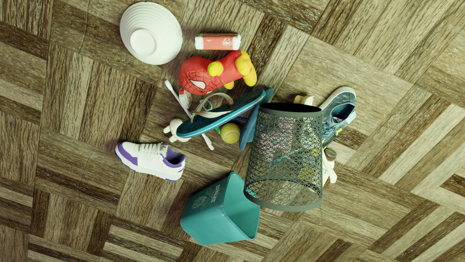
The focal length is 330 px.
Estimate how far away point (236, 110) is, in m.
0.909
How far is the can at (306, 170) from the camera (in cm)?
110.1
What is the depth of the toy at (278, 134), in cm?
102.4
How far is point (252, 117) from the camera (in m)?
0.956
